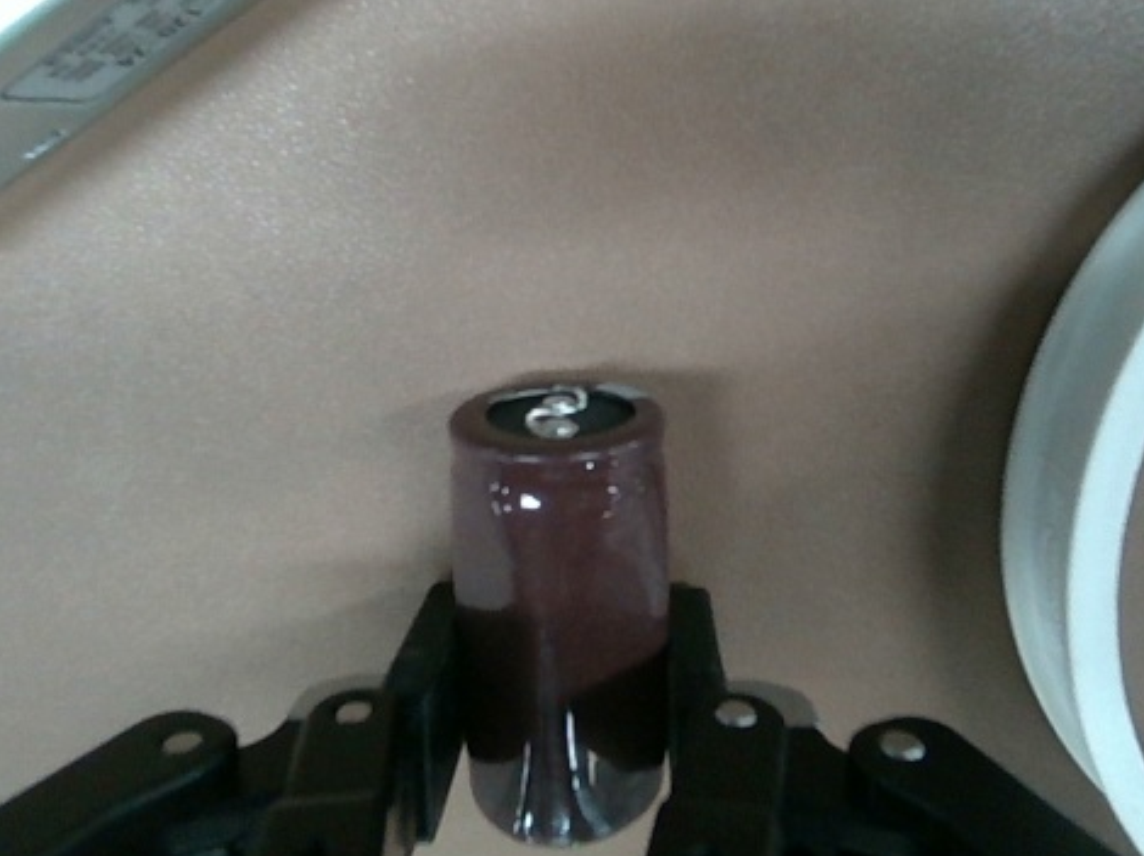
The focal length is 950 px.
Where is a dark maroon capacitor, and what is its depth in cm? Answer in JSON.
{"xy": [556, 477], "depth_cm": 12.2}
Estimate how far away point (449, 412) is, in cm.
15.2
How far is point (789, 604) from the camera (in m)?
0.158
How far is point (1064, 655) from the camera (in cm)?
13.5
